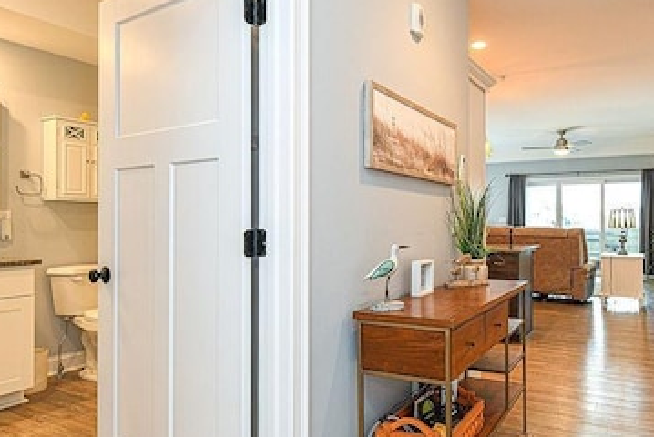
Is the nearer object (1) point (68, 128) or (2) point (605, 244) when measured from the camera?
(1) point (68, 128)

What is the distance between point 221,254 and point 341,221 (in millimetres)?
413

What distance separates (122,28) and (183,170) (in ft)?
2.25

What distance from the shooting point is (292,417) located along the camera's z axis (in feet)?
5.20

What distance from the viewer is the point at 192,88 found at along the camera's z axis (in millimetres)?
1793

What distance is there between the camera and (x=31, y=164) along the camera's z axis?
399 cm

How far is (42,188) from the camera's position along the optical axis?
4.03 metres

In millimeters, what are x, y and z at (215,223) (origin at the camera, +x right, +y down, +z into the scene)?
(-341, 12, 1700)

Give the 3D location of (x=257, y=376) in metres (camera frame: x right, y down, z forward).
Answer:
(-0.20, 0.49, 1.66)

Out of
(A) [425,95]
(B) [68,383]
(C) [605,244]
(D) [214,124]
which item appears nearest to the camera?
(D) [214,124]

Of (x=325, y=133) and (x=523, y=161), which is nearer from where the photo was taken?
(x=325, y=133)

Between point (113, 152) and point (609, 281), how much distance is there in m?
6.09

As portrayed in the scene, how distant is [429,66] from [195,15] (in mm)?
1130

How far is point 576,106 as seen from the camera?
6.29 metres

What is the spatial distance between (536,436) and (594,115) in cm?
577

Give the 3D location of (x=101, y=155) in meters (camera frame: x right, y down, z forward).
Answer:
(-0.85, -0.25, 2.12)

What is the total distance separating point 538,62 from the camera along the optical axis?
4.62m

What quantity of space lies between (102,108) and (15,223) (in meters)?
2.25

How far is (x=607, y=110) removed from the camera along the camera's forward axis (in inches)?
255

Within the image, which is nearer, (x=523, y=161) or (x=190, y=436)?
(x=190, y=436)

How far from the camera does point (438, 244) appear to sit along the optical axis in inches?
99.8

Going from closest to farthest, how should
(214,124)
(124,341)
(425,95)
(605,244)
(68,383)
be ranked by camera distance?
(214,124) → (124,341) → (425,95) → (68,383) → (605,244)

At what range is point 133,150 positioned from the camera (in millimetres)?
1981
